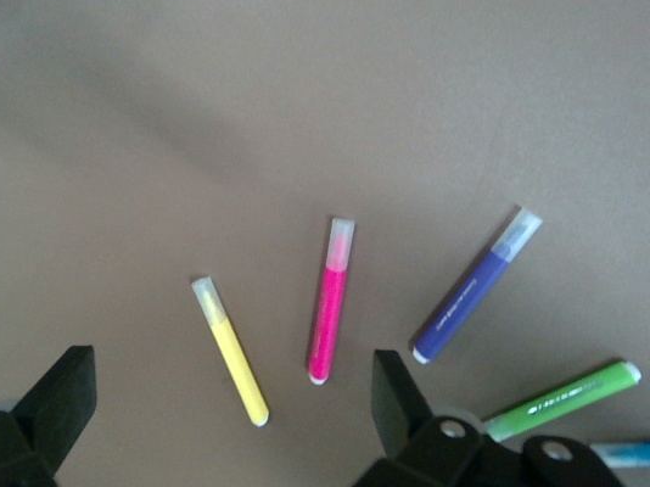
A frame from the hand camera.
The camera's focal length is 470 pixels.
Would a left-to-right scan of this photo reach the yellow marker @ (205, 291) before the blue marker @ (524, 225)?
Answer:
yes
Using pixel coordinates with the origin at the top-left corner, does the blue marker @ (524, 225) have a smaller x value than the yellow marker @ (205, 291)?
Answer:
no
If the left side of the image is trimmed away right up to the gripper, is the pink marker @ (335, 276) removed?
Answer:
no
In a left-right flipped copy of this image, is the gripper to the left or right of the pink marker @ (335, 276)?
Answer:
right
